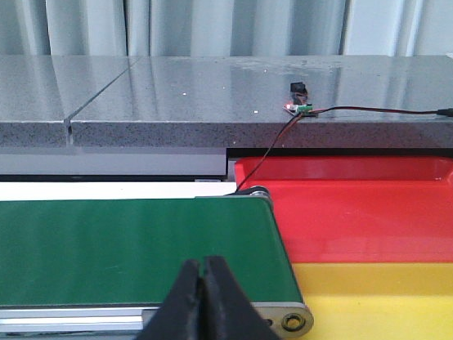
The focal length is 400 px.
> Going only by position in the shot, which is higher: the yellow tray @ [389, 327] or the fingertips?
The fingertips.
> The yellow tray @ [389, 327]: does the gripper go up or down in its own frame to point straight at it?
Down.
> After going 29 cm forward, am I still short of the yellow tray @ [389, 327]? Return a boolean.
False
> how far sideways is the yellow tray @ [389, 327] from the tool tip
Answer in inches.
Right 6.0 in.
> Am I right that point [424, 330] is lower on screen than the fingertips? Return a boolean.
True.
